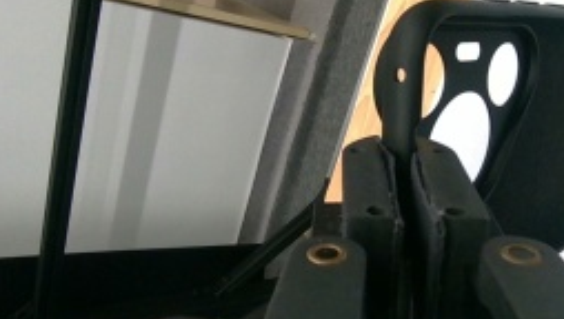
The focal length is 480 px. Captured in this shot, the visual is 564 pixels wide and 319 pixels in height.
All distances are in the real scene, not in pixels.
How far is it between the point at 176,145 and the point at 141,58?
0.873ft

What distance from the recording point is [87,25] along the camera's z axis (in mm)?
881

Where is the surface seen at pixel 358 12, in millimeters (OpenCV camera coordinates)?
(214, -410, 1314)

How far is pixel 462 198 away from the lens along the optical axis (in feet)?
0.260

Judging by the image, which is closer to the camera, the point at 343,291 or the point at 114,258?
the point at 343,291

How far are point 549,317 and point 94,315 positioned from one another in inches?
49.70

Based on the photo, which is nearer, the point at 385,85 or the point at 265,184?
the point at 385,85

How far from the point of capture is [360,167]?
0.313 feet

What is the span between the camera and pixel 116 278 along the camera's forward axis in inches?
47.35

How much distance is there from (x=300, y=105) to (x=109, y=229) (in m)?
0.655

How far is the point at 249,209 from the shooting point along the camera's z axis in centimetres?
164.8

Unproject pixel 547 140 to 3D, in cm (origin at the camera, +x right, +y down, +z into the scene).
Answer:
(8.1, -0.6, 13.8)

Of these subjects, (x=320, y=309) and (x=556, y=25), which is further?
(x=556, y=25)

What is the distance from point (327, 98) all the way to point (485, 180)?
131.5cm

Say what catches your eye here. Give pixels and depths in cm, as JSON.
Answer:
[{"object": "black phone case", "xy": [549, 122], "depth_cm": 13.5}]

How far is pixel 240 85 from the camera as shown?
1421 mm

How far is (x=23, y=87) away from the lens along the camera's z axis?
1154 mm

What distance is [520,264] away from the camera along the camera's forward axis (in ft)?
0.213
